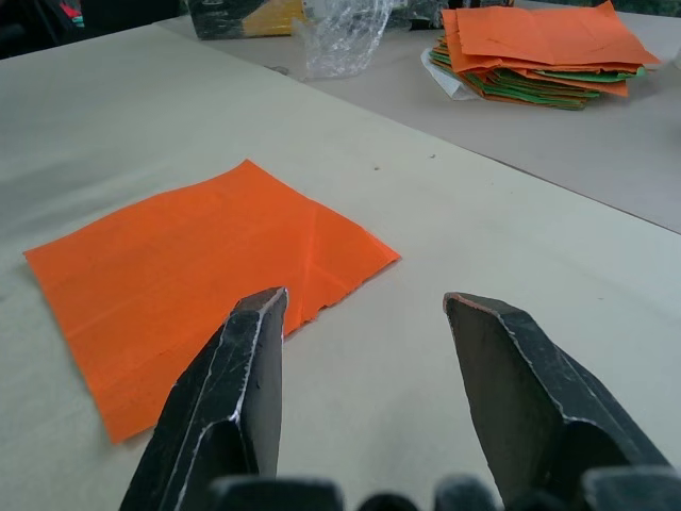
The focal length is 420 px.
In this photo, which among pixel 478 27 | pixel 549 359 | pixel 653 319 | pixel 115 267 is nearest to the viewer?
pixel 549 359

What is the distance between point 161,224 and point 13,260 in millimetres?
83

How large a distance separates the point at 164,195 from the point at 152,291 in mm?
90

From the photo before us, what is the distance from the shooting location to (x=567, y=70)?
32.9 cm

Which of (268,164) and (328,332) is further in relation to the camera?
(268,164)

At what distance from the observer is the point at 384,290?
8.03 inches

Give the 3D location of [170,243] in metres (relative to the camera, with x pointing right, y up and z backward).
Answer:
(-0.097, 0.007, -0.234)

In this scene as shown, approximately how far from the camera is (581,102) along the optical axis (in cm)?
33.3

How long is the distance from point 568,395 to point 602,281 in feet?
0.532

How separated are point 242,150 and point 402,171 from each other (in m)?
0.124

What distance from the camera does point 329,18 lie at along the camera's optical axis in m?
0.429

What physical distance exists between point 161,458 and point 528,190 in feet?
0.832

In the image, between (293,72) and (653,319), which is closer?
(653,319)

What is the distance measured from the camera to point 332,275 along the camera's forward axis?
21.0 centimetres

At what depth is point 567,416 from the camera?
58 mm

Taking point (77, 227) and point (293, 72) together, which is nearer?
point (77, 227)

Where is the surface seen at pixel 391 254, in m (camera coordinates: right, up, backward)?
(0.026, 0.000, -0.217)

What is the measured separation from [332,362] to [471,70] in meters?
0.278

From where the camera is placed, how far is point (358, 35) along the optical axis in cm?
43.0

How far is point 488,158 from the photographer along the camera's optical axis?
287mm

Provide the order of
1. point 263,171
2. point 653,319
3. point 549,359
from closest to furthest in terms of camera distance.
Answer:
point 549,359 → point 653,319 → point 263,171

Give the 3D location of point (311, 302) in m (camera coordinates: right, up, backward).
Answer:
(-0.014, -0.022, -0.197)

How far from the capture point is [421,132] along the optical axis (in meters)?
0.320
